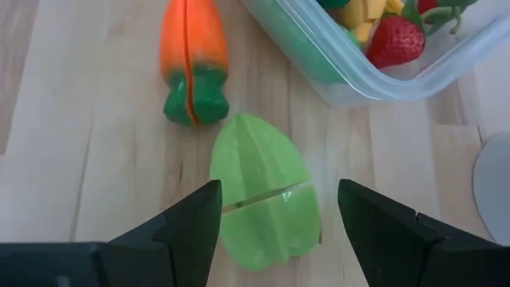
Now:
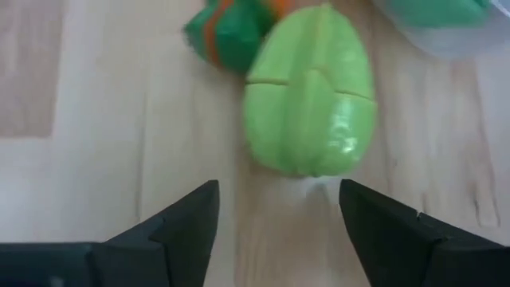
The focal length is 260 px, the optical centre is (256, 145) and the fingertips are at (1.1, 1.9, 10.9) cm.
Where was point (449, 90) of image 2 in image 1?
[346, 128]
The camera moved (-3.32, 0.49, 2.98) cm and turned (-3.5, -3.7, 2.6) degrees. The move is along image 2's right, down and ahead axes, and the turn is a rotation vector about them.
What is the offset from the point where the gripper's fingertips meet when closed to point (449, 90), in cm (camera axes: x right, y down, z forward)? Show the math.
In image 1: (346, 128)
Lens distortion: small
Corrected for the turn = (346, 128) rotated by (3.5, 3.7, -2.6) degrees = (365, 107)
Shift in x = 365 - 449 = -84 px
Pixels from centre = 365 - 256 = 109 px
Depth = (focal length × move right - pixels from centre × move ahead) / shift = (260 × (-3.32) - 109 × 2.98) / (-84) = (-863.2 - 324.82) / (-84) = -1188.02 / (-84) = 14.1 cm
Right of the camera ≈ 10.6 cm
Down from the camera ≈ -3.0 cm
From the fingertips = (right, down, depth) - fingertips = (10.6, -3.0, 14.1) - (1.1, 1.9, 10.9) = (9.5, -4.9, 3.2) cm
If I closed now, would that point be between the fingertips? no
